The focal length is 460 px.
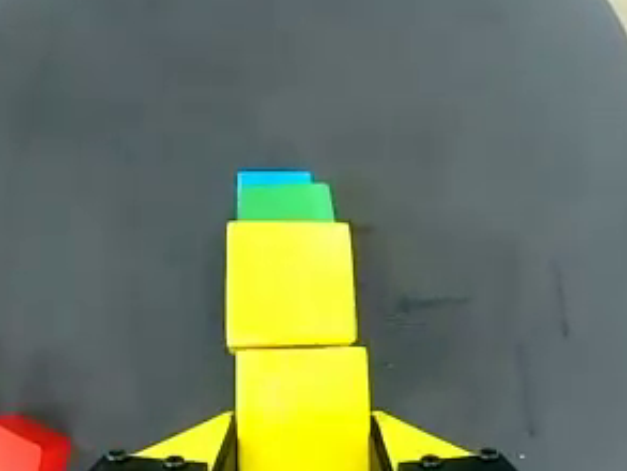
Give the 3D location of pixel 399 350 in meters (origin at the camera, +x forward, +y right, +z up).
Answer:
(0.186, 0.036, -0.049)

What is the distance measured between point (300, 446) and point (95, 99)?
0.662 feet

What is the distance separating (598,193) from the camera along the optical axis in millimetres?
231

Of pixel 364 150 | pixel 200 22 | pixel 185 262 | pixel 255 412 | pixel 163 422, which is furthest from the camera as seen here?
pixel 200 22

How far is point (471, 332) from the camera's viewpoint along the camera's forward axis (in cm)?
19.2

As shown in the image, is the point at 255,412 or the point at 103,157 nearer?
the point at 255,412

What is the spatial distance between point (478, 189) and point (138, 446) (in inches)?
7.80

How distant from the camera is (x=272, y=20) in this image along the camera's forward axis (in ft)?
0.810

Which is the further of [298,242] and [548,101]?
[548,101]

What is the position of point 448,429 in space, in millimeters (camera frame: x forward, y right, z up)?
(176, 58, -83)

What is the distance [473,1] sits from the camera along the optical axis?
285mm

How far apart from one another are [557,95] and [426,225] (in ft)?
0.482

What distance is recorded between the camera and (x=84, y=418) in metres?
0.160

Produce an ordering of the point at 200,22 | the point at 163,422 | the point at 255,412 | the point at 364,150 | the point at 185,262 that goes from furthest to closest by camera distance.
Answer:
the point at 200,22 > the point at 364,150 > the point at 185,262 > the point at 163,422 > the point at 255,412

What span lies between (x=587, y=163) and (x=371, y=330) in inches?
6.82

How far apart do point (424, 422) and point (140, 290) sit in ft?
0.438

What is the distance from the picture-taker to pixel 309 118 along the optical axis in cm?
22.2

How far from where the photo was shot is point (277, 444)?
3.88 inches

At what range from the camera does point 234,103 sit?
0.220 meters

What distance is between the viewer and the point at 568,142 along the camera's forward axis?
242mm

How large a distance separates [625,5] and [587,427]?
8.362 ft

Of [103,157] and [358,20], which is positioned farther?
[358,20]

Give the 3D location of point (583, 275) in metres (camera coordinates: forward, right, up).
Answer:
(0.210, 0.143, -0.020)
